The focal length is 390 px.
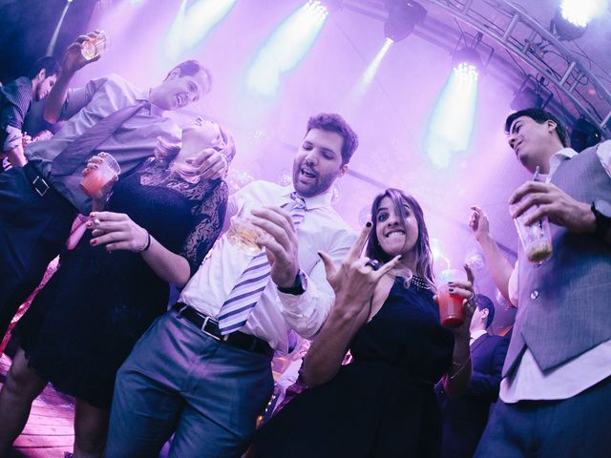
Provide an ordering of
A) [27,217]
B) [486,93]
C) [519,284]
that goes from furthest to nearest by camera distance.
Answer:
[486,93] → [27,217] → [519,284]

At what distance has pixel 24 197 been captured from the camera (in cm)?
202

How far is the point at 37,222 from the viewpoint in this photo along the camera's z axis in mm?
2014

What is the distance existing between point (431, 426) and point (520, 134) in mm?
1431

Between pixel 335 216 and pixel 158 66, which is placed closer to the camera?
pixel 335 216

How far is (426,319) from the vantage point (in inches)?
64.0

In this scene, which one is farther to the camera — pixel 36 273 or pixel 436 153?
pixel 436 153

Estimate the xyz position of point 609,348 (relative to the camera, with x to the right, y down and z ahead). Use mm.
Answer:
(875, 345, 1128)

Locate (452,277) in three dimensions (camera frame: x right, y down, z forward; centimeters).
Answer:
(62, 20, 164)

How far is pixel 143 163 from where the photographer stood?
2090mm

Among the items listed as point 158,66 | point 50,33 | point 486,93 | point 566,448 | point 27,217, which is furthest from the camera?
point 486,93

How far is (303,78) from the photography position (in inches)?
295

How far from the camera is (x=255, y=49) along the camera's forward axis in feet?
23.5

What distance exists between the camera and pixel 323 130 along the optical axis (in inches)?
88.2

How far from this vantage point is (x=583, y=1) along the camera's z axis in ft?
17.7

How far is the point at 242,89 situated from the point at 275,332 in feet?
21.0

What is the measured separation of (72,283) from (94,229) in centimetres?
49

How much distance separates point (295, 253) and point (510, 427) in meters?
0.90

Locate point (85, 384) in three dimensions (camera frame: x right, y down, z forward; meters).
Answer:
(-0.96, 0.68, 1.71)

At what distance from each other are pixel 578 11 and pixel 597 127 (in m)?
1.66

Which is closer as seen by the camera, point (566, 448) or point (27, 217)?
point (566, 448)

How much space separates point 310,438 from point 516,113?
188 centimetres

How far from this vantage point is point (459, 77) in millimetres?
7484
